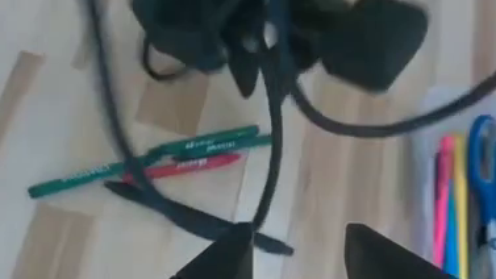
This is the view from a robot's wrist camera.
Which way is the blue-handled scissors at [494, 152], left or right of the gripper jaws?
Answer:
right
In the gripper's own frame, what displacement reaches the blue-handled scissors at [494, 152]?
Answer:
right 20.5 centimetres, then down 7.0 centimetres, then forward 27.6 centimetres
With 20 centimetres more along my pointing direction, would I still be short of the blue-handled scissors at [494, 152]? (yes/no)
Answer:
yes
